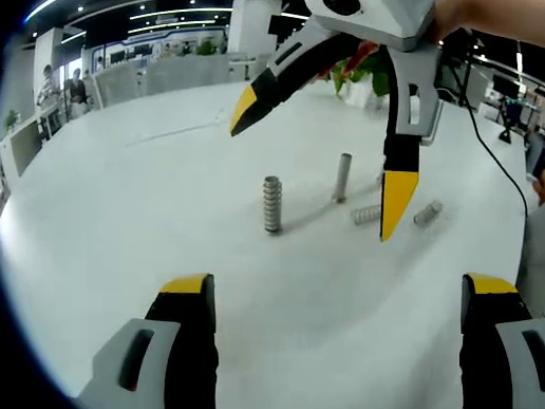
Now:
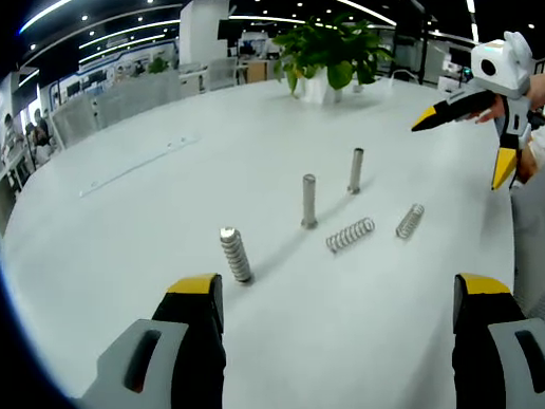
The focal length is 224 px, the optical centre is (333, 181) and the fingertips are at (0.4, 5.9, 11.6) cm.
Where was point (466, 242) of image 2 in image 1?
[477, 242]
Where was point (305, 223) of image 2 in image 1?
[335, 197]
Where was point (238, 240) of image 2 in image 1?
[278, 188]
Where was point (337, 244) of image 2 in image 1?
[360, 219]
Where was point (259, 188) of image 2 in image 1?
[297, 164]
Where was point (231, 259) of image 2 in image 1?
[268, 206]
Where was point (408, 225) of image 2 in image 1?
[425, 216]
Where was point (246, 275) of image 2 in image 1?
[276, 226]
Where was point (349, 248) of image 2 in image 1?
[371, 224]
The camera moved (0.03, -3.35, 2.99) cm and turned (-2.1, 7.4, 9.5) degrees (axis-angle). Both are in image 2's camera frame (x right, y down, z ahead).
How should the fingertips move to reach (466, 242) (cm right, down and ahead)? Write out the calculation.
Same point in image 1: (477, 242)
Lens distortion: too large to triangulate
Depth ≈ 21.9 cm
Right of the camera ≈ 15.4 cm
Down from the camera ≈ 7.0 cm
From the fingertips = (right, down, depth) - fingertips = (15.4, 7.0, 21.9) - (0.4, 5.9, 11.6) = (15.0, 1.1, 10.3) cm
Between the fingers? no
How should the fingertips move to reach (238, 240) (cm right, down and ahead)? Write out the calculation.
Same point in image 1: (278, 188)
Lens distortion: too large to triangulate
Depth ≈ 14.4 cm
Right of the camera ≈ -6.7 cm
Down from the camera ≈ 4.1 cm
From the fingertips = (right, down, depth) - fingertips = (-6.7, 4.1, 14.4) - (0.4, 5.9, 11.6) = (-7.1, -1.8, 2.8) cm
Between the fingers? no
